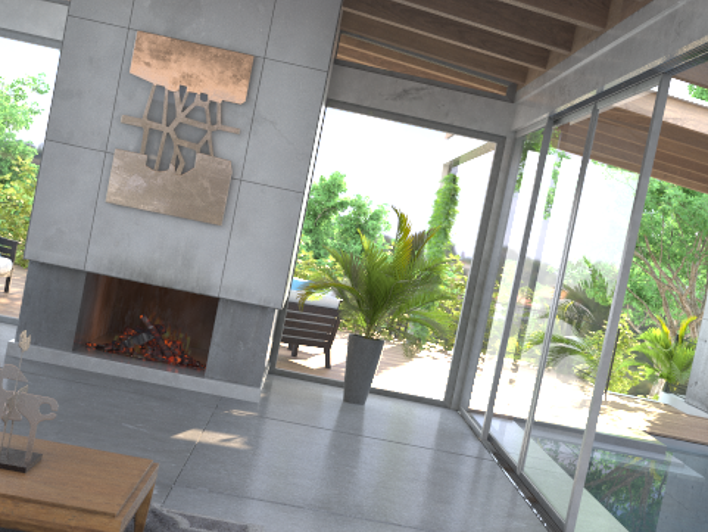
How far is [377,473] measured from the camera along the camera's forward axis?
27.4ft

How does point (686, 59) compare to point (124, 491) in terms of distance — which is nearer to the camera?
point (124, 491)

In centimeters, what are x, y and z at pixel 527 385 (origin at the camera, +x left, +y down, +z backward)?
(-130, 89, -972)

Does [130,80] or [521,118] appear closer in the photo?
[130,80]

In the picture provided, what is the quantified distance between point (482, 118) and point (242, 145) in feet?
9.95

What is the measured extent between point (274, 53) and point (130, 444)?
385 centimetres

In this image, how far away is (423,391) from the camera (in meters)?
12.7

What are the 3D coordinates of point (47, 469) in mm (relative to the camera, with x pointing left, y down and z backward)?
(1185, 790, -5106)

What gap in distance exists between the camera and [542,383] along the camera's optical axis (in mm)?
9163

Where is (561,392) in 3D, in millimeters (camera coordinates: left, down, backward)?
(-1360, 828, -8460)

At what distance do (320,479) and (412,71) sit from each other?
227 inches

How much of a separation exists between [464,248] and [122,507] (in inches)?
321

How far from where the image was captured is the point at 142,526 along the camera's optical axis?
5.66m

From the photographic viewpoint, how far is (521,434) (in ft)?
31.3

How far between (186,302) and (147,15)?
3139mm

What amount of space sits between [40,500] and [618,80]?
484 cm

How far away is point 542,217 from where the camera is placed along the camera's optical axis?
10.6 metres

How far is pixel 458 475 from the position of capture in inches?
350

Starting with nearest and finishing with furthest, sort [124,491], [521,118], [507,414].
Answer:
[124,491] < [507,414] < [521,118]

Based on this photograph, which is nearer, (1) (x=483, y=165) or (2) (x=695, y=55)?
(2) (x=695, y=55)

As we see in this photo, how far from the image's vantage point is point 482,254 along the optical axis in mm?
12603

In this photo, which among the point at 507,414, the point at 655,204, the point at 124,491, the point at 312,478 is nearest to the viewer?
the point at 124,491

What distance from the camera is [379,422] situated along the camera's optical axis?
10726mm
